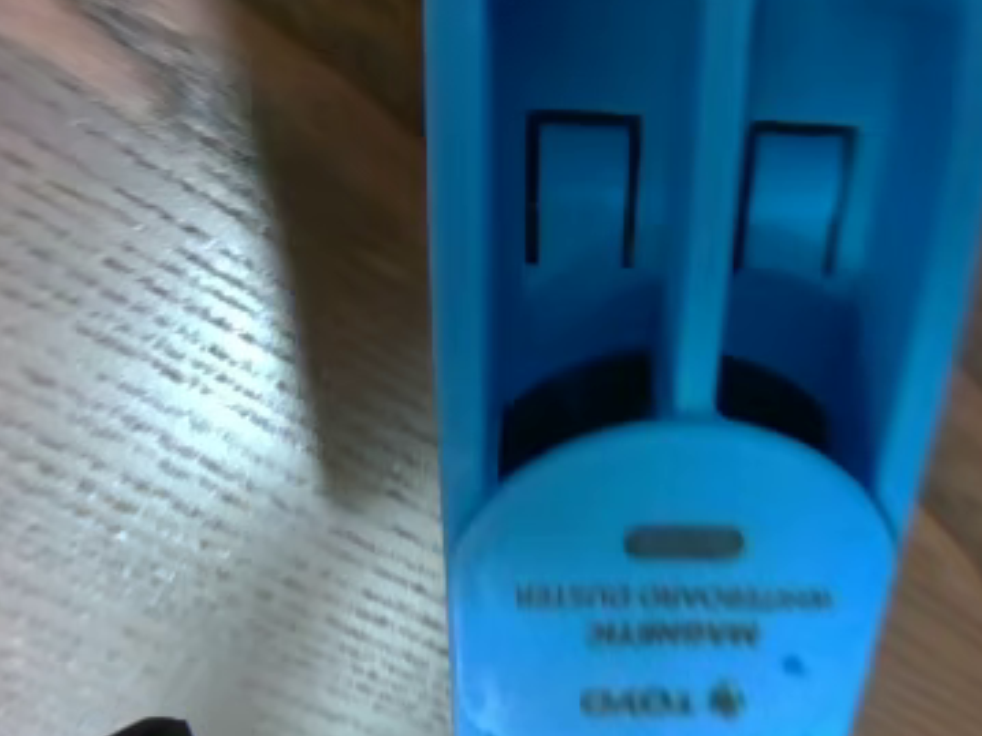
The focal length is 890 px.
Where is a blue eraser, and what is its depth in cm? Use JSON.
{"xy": [715, 124], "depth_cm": 8.0}
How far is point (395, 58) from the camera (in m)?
0.094
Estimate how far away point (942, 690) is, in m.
0.148
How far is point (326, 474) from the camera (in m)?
0.120
